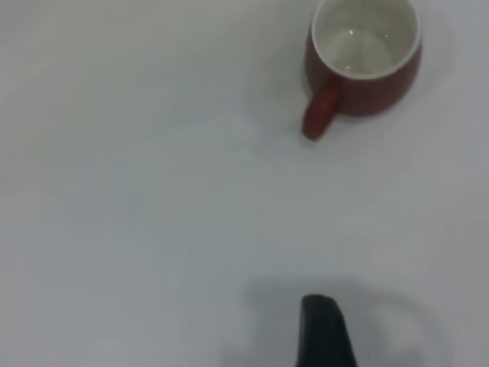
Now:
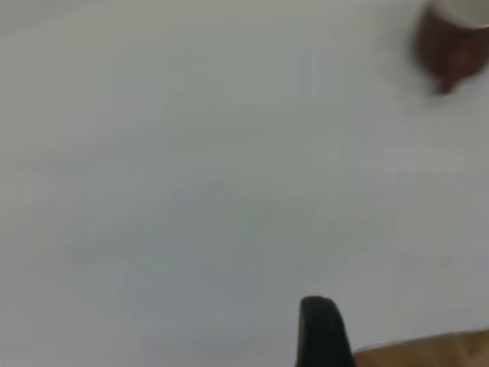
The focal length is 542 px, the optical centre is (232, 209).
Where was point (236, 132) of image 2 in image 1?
[303, 144]
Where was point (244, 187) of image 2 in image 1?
[324, 215]
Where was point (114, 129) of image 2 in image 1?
[157, 163]
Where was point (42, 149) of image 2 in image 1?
[83, 202]
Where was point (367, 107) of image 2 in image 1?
[468, 79]
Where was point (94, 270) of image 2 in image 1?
[173, 341]
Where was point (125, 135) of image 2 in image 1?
[172, 169]
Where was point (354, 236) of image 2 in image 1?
[471, 262]
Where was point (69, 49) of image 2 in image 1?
[83, 64]
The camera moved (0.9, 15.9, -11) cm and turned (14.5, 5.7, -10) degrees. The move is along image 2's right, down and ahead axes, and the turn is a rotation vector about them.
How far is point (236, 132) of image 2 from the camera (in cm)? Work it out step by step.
Match in image 1: (303, 144)
Lens distortion: small
Without the rotation = (303, 144) rotated by (-14.5, -5.7, 10) degrees = (247, 290)
Parallax in y = 290 - 132 = 158 px
Pixels from centre = 290 - 209 = 81 px
Depth = (focal length × move down - pixels from centre × move ahead) / parallax = (542 × 15.9 - 81 × (-11)) / 158 = (8617.8 - (-891)) / 158 = 9508.8 / 158 = 60.2 cm
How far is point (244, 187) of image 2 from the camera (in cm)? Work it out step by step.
Match in image 1: (324, 215)
Lens distortion: small
Without the rotation = (324, 215) rotated by (-14.5, -5.7, 10) degrees = (257, 366)
Parallax in y = 366 - 187 = 179 px
Pixels from centre = 366 - 209 = 157 px
Depth = (focal length × move down - pixels from centre × move ahead) / parallax = (542 × 15.9 - 157 × (-11)) / 179 = (8617.8 - (-1727)) / 179 = 10344.8 / 179 = 57.8 cm
